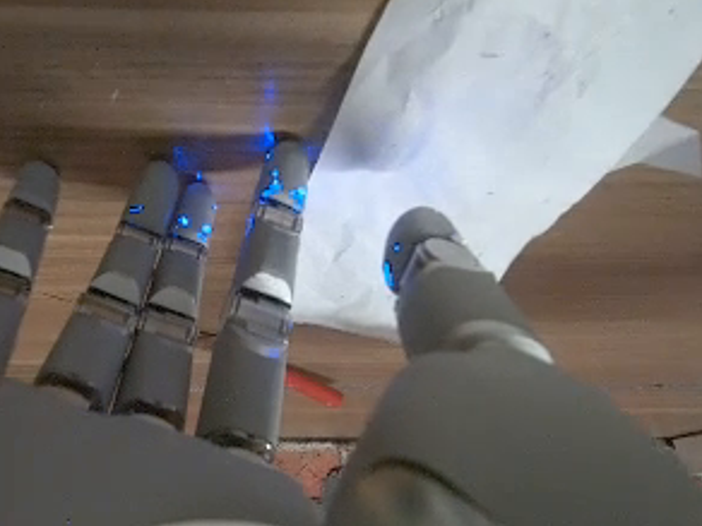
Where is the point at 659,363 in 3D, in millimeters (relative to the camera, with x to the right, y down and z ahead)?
(221, 73, 486)

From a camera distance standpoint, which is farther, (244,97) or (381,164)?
(381,164)

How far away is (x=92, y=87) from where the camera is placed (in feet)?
0.449

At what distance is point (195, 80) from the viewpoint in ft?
0.471

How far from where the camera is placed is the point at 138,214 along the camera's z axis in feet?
0.439

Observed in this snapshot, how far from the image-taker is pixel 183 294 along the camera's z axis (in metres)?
0.126

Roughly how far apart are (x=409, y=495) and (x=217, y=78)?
12.1 centimetres

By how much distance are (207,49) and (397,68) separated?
51 mm

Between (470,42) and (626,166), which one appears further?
(626,166)

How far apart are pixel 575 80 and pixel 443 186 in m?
0.047

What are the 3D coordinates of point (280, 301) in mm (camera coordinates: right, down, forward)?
(-18, 9, 130)

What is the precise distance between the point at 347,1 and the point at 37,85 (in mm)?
83

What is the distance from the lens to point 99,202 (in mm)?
183

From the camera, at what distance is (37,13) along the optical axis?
0.114 meters

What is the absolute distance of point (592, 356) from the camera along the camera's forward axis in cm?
44.9

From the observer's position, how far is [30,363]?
0.319 metres

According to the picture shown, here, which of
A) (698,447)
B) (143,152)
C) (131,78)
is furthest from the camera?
(698,447)

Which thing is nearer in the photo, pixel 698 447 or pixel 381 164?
pixel 381 164

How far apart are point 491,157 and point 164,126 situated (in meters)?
0.106

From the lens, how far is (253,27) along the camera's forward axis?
0.437ft

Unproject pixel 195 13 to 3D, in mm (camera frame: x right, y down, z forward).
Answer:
(-37, -56, 126)

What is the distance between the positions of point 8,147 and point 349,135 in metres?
0.107

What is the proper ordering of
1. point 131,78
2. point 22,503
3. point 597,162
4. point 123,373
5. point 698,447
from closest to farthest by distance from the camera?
point 22,503 < point 123,373 < point 131,78 < point 597,162 < point 698,447
